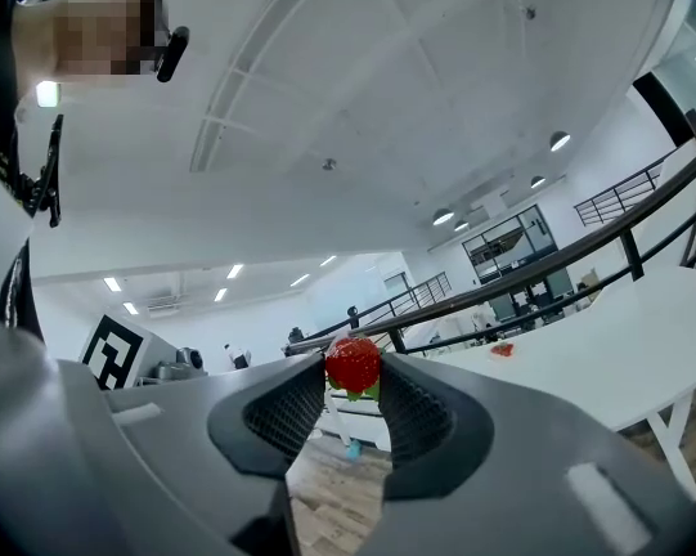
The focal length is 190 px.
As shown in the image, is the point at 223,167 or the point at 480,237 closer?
the point at 223,167

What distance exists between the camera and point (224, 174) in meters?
2.287

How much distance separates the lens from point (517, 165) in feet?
14.853

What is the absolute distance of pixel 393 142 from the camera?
3057 mm

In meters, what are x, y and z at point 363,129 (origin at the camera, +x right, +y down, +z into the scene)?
(0.241, -2.413, 2.645)

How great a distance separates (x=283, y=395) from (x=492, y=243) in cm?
838.1

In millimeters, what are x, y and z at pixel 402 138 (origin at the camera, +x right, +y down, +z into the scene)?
(1003, -2592, 3021)

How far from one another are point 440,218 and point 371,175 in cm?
185.1

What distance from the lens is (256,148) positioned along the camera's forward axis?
2.235 metres

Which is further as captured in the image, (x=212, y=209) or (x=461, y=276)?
(x=461, y=276)

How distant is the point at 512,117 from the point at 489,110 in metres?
0.975

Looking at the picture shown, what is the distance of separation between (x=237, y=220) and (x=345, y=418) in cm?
268.9

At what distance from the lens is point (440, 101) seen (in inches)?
93.02

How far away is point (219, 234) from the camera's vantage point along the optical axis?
215.7cm

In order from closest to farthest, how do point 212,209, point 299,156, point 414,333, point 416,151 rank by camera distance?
point 212,209, point 299,156, point 416,151, point 414,333

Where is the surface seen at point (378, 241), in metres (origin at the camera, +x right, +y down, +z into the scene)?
(0.739, -0.875, 4.550)

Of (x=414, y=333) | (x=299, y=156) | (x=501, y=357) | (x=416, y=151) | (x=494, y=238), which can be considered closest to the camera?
(x=501, y=357)

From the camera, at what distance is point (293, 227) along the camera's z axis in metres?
2.969

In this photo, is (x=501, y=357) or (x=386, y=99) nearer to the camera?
(x=501, y=357)

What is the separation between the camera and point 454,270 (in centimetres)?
699.5

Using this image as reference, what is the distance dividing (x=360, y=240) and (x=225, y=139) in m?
3.003

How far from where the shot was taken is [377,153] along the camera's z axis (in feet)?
10.614

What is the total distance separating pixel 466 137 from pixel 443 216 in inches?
76.82
